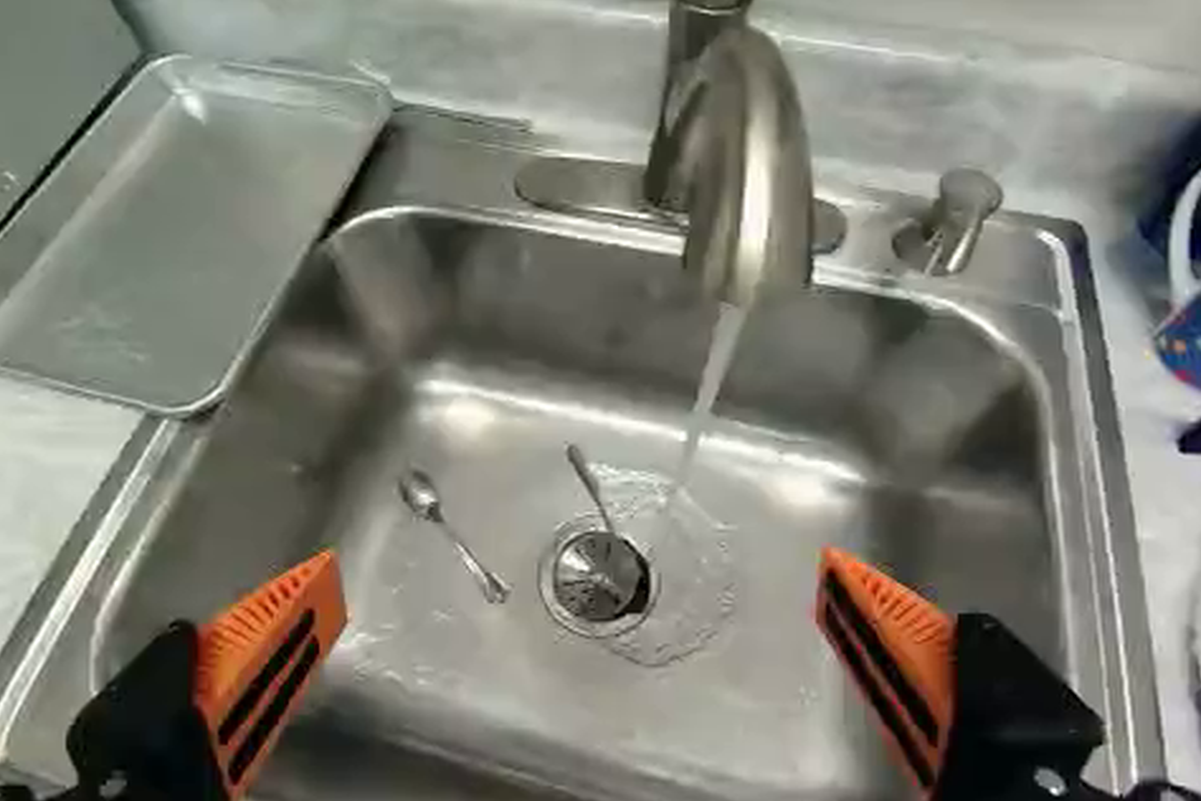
- For the shallow metal tray at [133, 285] to be deleted by the crop, which half of the frame should be trimmed off, left or right? Format: JSON
- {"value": "left"}
- Plotting raw top-origin pixel (x, y) centers on a standard y-up chart, which point sits nearer the chart's top, the drain or the faucet? Format: JSON
- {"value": "the drain"}
